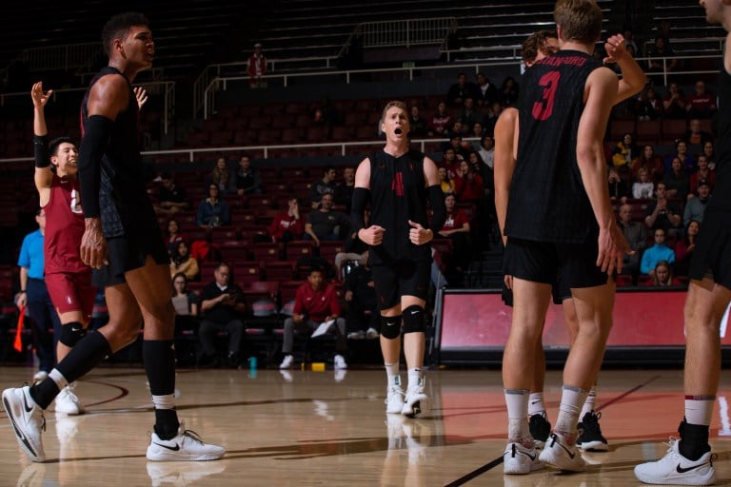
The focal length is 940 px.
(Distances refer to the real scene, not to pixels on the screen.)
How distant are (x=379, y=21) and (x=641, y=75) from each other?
18825 millimetres

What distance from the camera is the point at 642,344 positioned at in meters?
9.80

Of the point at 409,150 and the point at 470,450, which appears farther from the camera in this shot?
the point at 409,150

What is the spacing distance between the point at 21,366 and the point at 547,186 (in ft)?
31.1

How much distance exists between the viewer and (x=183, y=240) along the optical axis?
1354 cm

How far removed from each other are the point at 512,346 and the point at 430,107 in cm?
1516

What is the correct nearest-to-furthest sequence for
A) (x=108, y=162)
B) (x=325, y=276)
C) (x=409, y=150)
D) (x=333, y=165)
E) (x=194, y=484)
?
(x=194, y=484)
(x=108, y=162)
(x=409, y=150)
(x=325, y=276)
(x=333, y=165)

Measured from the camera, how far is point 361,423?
219 inches

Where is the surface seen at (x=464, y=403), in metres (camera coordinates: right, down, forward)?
(0.71, 1.15, 6.74)

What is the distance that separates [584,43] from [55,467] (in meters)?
2.87

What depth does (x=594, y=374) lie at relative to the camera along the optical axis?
3.94 m

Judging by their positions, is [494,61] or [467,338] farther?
[494,61]

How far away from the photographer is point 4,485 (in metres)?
3.66

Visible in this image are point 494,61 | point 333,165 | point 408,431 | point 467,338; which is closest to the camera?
point 408,431

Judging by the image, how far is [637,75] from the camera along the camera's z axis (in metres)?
4.26

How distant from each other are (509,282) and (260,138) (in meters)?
15.3

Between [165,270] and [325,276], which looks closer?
[165,270]

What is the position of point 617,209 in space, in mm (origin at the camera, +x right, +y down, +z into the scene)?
(3528, -474, 13227)

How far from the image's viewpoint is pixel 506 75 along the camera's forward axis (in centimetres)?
1909

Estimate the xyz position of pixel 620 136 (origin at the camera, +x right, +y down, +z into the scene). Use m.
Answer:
(4.43, -1.86, 16.44)

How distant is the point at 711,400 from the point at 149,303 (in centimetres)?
238

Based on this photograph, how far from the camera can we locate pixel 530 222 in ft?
12.5

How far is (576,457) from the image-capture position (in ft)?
12.4
